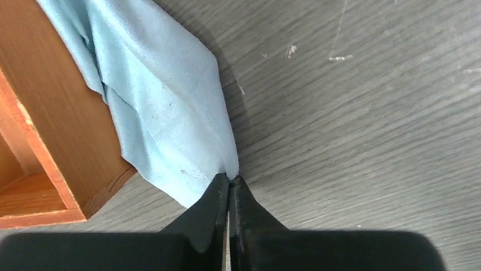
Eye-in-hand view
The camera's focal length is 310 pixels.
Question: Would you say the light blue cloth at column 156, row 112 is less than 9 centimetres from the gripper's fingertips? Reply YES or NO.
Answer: YES

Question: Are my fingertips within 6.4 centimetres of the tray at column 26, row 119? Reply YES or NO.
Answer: NO

